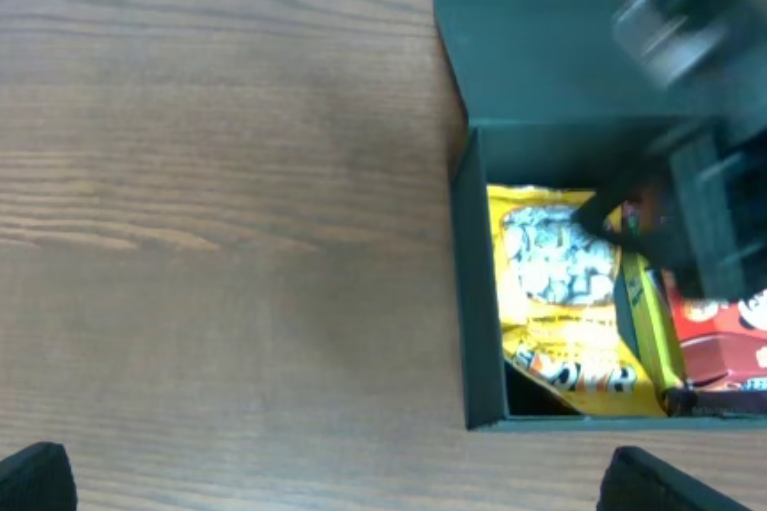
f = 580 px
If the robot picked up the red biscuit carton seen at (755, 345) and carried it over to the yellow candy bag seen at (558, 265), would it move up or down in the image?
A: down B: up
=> B
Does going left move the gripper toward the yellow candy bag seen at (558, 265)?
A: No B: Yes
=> A
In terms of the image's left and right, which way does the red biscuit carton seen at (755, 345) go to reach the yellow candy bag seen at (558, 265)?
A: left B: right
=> A
